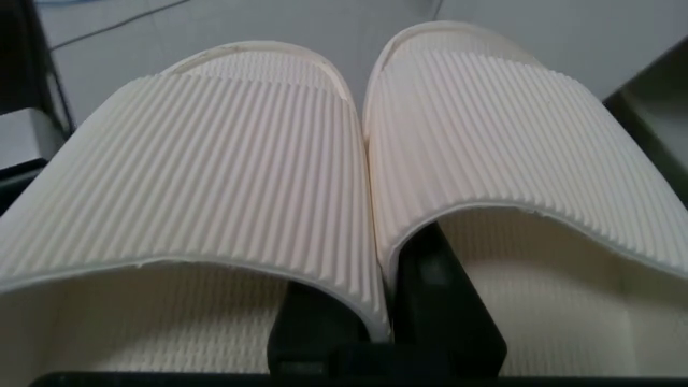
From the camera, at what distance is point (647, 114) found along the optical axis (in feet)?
1.31

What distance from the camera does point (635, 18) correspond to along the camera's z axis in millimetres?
310

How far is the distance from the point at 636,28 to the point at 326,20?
27.86 inches

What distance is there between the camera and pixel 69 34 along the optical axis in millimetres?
836

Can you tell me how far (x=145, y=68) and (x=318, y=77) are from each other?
0.83 m

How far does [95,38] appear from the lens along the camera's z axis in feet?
2.75

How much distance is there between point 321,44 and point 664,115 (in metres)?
0.68

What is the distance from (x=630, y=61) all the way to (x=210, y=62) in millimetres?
373

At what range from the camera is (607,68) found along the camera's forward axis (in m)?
0.34

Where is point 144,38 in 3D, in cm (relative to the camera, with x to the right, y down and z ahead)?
(-47.5, -36.8, 83.6)

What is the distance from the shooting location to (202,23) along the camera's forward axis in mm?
850

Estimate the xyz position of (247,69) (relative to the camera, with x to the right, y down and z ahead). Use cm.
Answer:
(-4.3, -5.5, 15.8)

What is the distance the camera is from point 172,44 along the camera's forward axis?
2.722 feet

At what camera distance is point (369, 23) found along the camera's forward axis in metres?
0.89

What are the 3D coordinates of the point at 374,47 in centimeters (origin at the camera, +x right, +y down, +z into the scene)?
(7.8, -35.6, 86.9)

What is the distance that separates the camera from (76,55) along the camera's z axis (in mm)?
818
